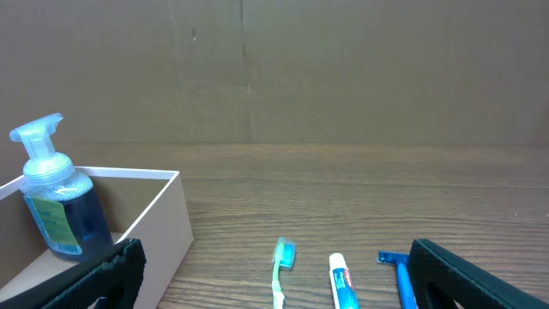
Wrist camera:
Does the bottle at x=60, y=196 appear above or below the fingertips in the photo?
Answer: above
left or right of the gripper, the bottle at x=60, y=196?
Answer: left
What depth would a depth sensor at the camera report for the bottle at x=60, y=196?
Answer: 29.4 centimetres
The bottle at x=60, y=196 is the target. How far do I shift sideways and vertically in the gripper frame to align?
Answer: left by 22.7 centimetres, down by 9.2 centimetres
